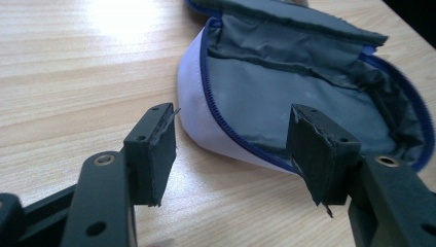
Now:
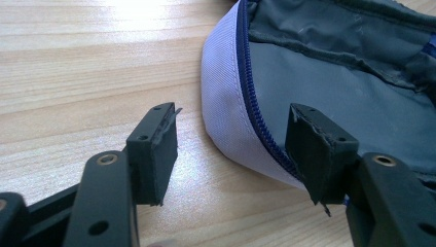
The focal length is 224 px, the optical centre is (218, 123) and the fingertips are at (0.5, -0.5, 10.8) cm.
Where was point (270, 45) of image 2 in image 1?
[234, 60]
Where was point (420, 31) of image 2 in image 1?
[354, 43]
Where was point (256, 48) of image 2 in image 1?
[222, 63]
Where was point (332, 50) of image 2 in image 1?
[286, 62]
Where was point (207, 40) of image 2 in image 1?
[182, 58]
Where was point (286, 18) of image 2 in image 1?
[245, 38]
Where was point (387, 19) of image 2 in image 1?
[326, 35]
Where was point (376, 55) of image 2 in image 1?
[323, 63]
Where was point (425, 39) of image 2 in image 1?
[359, 49]
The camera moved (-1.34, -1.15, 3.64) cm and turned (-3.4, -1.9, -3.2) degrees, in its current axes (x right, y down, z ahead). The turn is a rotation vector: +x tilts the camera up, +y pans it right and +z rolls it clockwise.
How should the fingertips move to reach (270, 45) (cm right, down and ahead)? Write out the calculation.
In image 1: (234, 60)
Lens distortion: small
Without the rotation = (234, 60) rotated by (3.4, 1.9, 3.2) degrees = (246, 46)
Disparity in x = 246 − 270 = -24 px
Pixels from centre = 246 − 218 = 28 px
Depth = (focal length × move right − pixels from centre × move ahead) ÷ disparity = (224 × (-1.34) − 28 × 3.64) ÷ (-24) = (-300.16 − 101.92) ÷ (-24) = -402.08 ÷ (-24) = 16.8 cm
Right of the camera = (x − centre x) × depth ÷ focal length = (270 − 218) × 16.8 ÷ 224 = 3.9 cm
Down from the camera = (y − centre y) × depth ÷ focal length = (45 − 123) × 16.8 ÷ 224 = -5.9 cm
From the fingertips = (right, down, depth) − fingertips = (3.9, -5.9, 16.8) − (0.5, -0.5, 10.8) = (3.4, -5.4, 6.0) cm
Between the fingers? no
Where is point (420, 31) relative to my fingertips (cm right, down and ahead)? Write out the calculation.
In image 1: (354, 43)
Lens distortion: small
Without the rotation = (354, 43) rotated by (3.4, 1.9, 3.2) degrees = (373, 34)
Disparity in x = 373 − 420 = -47 px
Pixels from centre = 373 − 218 = 155 px
Depth = (focal length × move right − pixels from centre × move ahead) ÷ disparity = (224 × (-1.34) − 155 × 3.64) ÷ (-47) = (-300.16 − 564.2) ÷ (-47) = -864.36 ÷ (-47) = 18.4 cm
Right of the camera = (x − centre x) × depth ÷ focal length = (420 − 218) × 18.4 ÷ 224 = 16.6 cm
Down from the camera = (y − centre y) × depth ÷ focal length = (31 − 123) × 18.4 ÷ 224 = -7.6 cm
From the fingertips = (right, down, depth) − fingertips = (16.6, -7.6, 18.4) − (0.5, -0.5, 10.8) = (16.1, -7.1, 7.6) cm
Between the fingers? no
